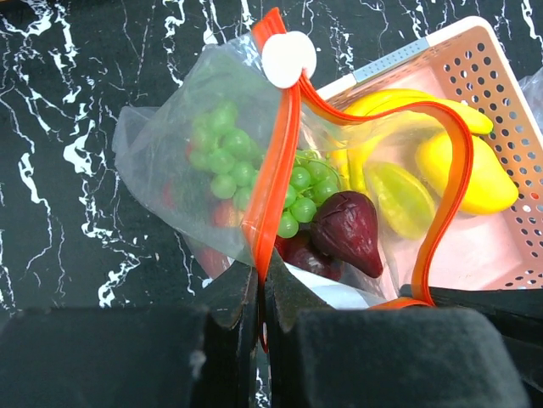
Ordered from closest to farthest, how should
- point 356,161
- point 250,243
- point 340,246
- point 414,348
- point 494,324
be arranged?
point 414,348
point 250,243
point 494,324
point 340,246
point 356,161

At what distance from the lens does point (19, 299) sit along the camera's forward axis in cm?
33.9

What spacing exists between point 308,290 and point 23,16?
419mm

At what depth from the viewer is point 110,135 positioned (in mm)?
349

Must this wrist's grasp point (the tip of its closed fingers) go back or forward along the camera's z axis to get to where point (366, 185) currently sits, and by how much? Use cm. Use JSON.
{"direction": "forward", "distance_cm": 18.5}

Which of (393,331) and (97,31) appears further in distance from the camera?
(97,31)

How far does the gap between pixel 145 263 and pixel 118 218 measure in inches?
2.18

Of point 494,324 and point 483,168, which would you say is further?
point 483,168

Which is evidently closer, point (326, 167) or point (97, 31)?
point (326, 167)

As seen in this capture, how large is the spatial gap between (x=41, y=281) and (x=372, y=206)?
0.334 m

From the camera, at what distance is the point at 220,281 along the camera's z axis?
96 millimetres

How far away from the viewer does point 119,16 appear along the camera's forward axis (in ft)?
1.143

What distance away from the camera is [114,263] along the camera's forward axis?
1.147ft

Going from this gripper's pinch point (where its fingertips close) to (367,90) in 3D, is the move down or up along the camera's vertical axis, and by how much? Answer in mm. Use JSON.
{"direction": "up", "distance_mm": 137}

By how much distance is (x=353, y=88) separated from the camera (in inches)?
11.90

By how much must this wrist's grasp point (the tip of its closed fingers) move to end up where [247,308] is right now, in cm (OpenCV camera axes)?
(-0.2, 0.5, -7.2)

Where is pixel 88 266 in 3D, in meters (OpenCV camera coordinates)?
(-0.185, 0.063, 0.346)

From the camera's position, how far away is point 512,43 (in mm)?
402

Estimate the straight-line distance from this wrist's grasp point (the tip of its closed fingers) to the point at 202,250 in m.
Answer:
0.216

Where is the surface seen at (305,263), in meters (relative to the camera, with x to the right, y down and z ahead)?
(0.030, 0.043, 0.252)

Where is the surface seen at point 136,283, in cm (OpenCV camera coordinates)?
(-13.7, 8.2, 35.2)

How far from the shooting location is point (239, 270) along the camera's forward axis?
106 millimetres

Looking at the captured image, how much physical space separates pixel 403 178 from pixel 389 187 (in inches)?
0.65

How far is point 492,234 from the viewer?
0.393 metres

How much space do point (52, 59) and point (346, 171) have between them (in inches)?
12.78

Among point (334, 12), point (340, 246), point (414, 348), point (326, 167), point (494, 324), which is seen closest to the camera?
point (414, 348)

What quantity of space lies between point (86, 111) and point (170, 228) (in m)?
0.150
